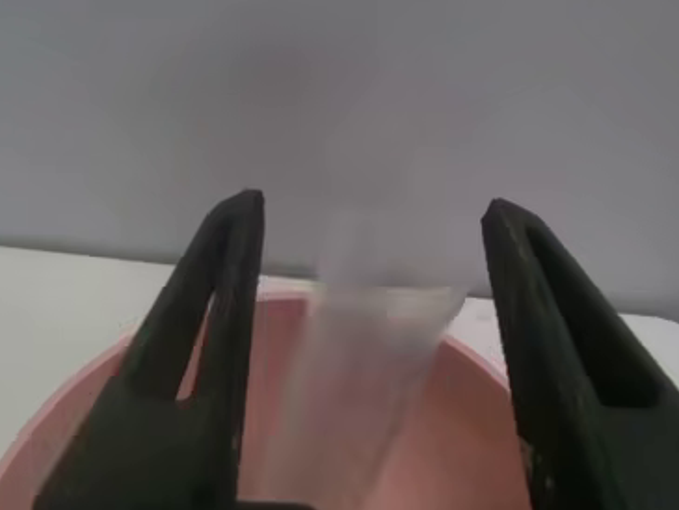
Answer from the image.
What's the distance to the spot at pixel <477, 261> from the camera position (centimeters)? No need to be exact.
26 cm

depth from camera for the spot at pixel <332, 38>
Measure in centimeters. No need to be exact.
19 cm

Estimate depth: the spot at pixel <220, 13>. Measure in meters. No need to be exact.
0.18 m

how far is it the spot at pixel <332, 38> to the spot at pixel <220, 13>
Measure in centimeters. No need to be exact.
4 cm

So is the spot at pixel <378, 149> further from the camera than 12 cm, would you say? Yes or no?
yes

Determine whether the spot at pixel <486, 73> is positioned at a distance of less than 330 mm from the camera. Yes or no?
yes

